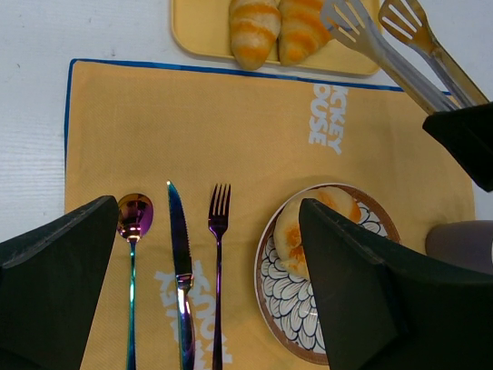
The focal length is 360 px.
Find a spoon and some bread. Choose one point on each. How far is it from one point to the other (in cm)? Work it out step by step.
Spoon: at (135, 207), depth ≈ 35.9 cm
Bread: at (254, 15), depth ≈ 40.6 cm
Difference across the image ≈ 24.9 cm
Depth difference = 40.6 - 35.9 = 4.7 cm
Total distance = sqrt(difference across the image^2 + depth difference^2) = sqrt(24.9^2 + 4.7^2) = 25.3 cm
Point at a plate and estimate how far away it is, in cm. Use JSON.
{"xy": [284, 295], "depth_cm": 41.1}
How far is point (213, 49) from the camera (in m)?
0.426
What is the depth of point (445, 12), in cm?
56.8
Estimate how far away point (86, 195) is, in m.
0.363
